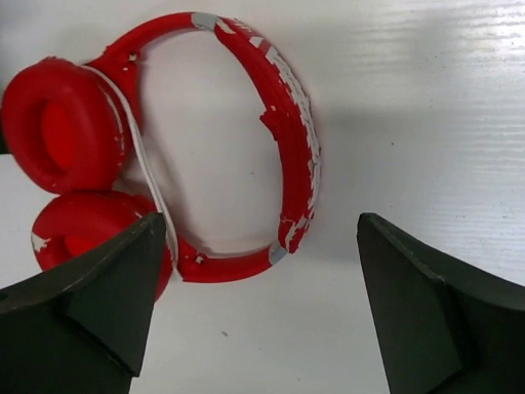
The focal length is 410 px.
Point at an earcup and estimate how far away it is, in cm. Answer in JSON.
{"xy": [64, 122], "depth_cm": 24.8}
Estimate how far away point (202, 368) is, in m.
0.319
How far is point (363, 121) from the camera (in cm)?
22.4
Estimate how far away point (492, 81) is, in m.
0.197
